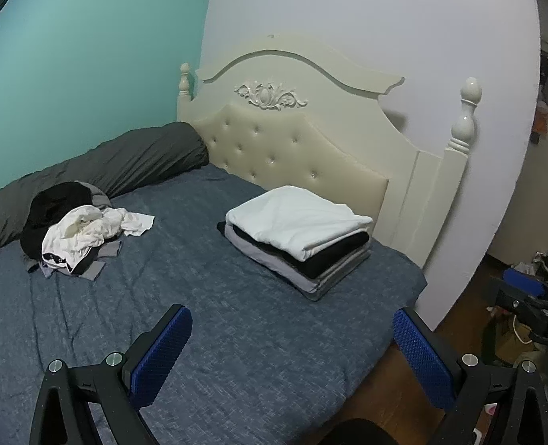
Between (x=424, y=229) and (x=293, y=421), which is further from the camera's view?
(x=424, y=229)

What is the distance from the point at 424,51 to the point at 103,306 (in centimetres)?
117.9

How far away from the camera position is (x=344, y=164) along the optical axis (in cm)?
79.0

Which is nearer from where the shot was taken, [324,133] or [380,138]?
[380,138]

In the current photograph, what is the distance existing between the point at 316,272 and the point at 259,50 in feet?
2.911

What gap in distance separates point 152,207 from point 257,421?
33.64 inches

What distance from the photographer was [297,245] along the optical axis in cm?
51.0

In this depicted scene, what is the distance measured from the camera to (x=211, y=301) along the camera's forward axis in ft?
1.857

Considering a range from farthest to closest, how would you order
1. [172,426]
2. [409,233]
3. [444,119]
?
[409,233]
[444,119]
[172,426]

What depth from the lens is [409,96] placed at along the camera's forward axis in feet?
2.055

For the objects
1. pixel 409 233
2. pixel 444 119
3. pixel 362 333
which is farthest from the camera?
pixel 409 233

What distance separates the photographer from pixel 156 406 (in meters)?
0.313

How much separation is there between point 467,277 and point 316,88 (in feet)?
2.789

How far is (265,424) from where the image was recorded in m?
0.310

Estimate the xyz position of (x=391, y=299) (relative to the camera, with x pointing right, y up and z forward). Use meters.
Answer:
(0.314, -0.205, 0.584)

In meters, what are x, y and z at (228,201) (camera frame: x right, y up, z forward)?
(-0.180, 0.085, 0.966)

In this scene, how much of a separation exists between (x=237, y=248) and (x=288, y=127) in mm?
495

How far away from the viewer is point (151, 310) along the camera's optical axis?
531mm

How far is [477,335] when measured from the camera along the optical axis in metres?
1.019

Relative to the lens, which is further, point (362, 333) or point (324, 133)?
point (324, 133)

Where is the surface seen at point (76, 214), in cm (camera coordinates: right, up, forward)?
(-67.8, 3.6, 64.2)

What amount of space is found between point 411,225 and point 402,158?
0.220m

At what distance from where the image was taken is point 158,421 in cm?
28.8
